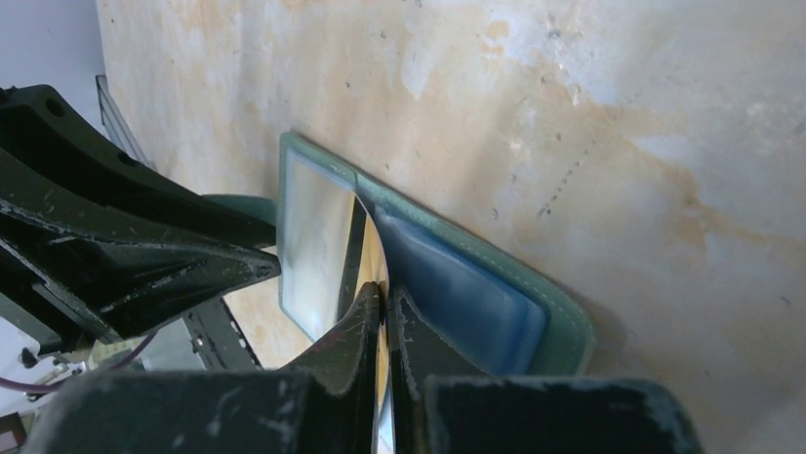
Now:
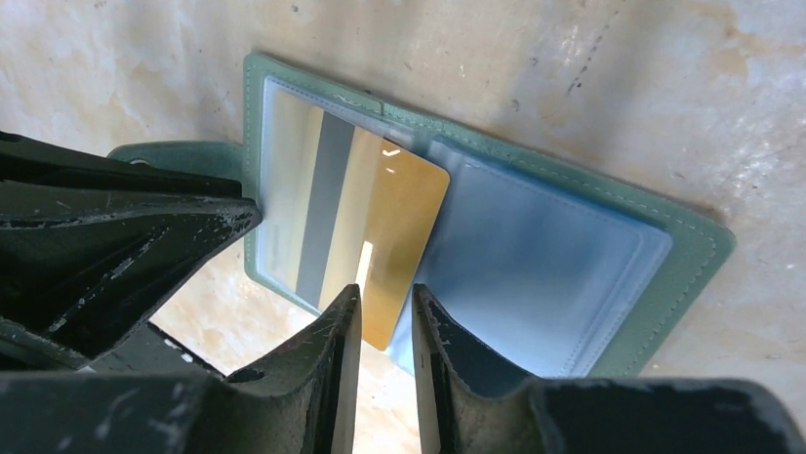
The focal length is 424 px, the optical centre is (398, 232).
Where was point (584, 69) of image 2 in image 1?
[554, 198]
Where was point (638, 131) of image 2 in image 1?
[597, 273]
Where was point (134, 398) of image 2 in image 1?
on the gripper
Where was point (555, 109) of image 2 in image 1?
[526, 228]
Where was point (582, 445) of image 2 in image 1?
on the gripper
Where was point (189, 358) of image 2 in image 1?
[243, 344]
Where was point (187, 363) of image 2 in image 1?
[241, 348]
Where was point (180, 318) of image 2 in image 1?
[243, 308]
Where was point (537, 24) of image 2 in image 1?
[519, 145]
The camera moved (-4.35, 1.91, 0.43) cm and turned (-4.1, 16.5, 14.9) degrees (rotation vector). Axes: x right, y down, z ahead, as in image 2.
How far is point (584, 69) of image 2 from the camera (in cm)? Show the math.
Match in image 1: (554, 198)
Lens distortion: small
Corrected for the turn = (554, 198) rotated by (4.1, -16.5, -14.9) degrees = (411, 148)
Parallax in x = 411 - 584 = -173 px
Pixels from centre = 411 - 398 = 13 px
Depth = (focal length * move right - pixels from centre * move ahead) / parallax = (424 * (-4.35) - 13 * 0.43) / (-173) = (-1844.4 - 5.59) / (-173) = -1849.99 / (-173) = 10.7 cm
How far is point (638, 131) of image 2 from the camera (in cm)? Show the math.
Match in image 1: (597, 273)
Lens distortion: small
Corrected for the turn = (597, 273) rotated by (4.1, -16.5, -14.9) degrees = (463, 208)
Parallax in x = 463 - 638 = -175 px
Pixels from centre = 463 - 398 = 65 px
Depth = (focal length * move right - pixels from centre * move ahead) / parallax = (424 * (-4.35) - 65 * 0.43) / (-175) = (-1844.4 - 27.95) / (-175) = -1872.35 / (-175) = 10.7 cm
